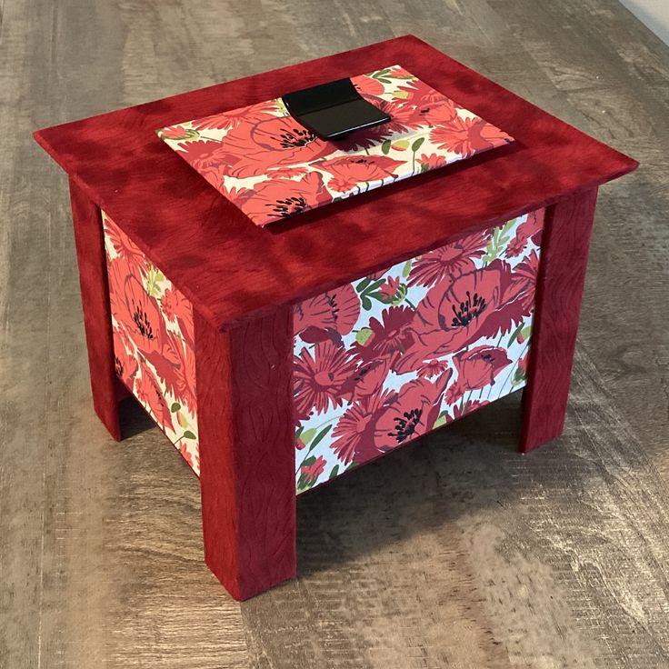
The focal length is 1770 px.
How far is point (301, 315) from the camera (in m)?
0.750
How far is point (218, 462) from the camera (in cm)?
77.3
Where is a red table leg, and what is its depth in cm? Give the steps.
Location: (246, 452)
Edges: (244, 324), (249, 596)
Apparent size = √((249 - 244)² + (596 - 324)²) = 272 px
True size ≈ 11.8 cm
Depth = focal length · true size / apparent size = 1770 · 11.8 / 272 = 76.8 cm
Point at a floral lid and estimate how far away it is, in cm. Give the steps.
Location: (324, 166)
Edges: (193, 166), (506, 134)
Apparent size = √((506 - 193)² + (166 - 134)²) = 315 px
True size ≈ 14.1 cm
Depth = focal length · true size / apparent size = 1770 · 14.1 / 315 = 79.2 cm
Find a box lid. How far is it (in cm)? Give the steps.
Location: (317, 235)
Edges: (99, 204), (631, 158)
Apparent size = √((631 - 99)² + (204 - 158)²) = 534 px
True size ≈ 23.3 cm
Depth = focal length · true size / apparent size = 1770 · 23.3 / 534 = 77.2 cm
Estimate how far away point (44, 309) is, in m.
0.981
